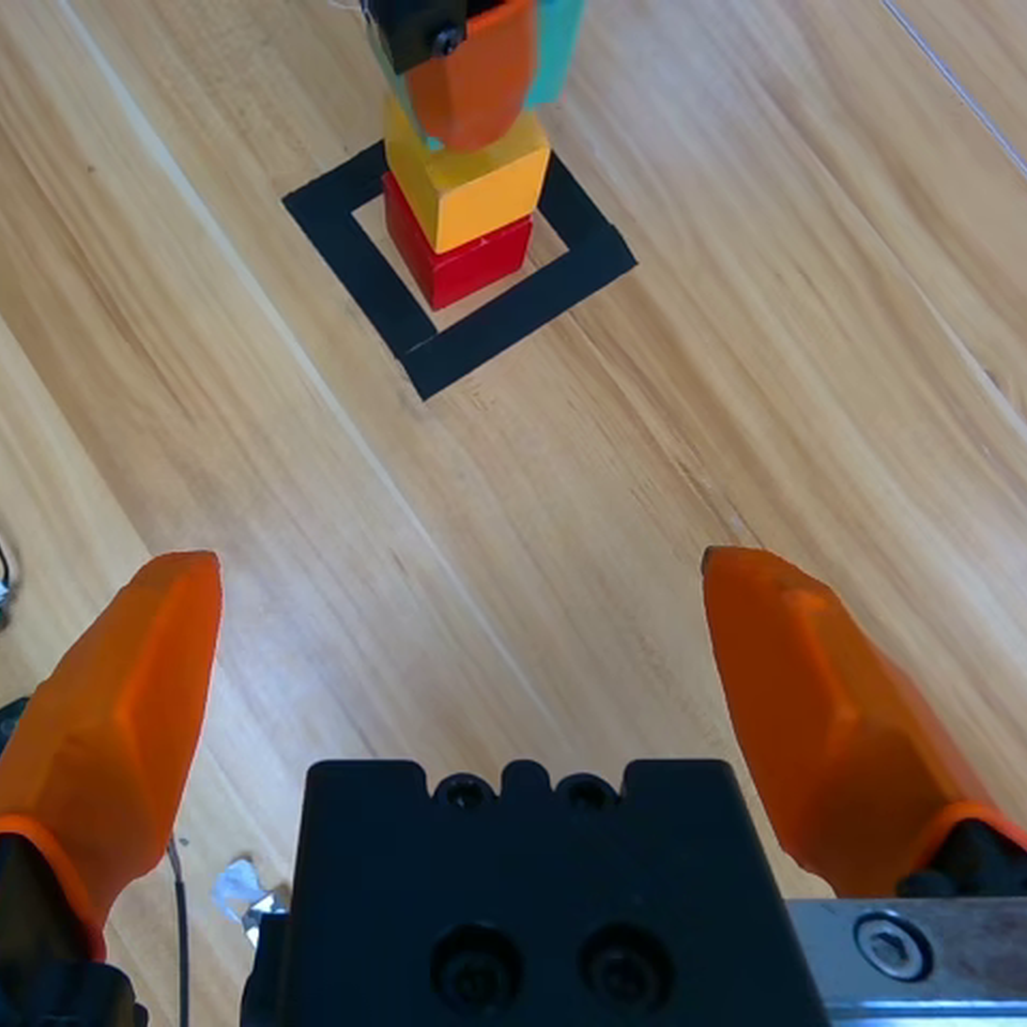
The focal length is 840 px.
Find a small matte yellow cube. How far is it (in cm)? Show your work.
Location: (465, 197)
Endpoints: (393, 171), (539, 189)
Size in the image = √((539 − 393)² + (189 − 171)²) = 147 px
Physical size ≈ 5.0 cm
Distance from the camera = focal length × physical size ÷ size in the image = 840 × 5.0 ÷ 147 = 28.6 cm
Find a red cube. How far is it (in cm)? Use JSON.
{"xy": [446, 277], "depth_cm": 30.6}
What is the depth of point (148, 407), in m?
0.325
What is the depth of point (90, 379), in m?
0.327
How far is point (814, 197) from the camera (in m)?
0.336
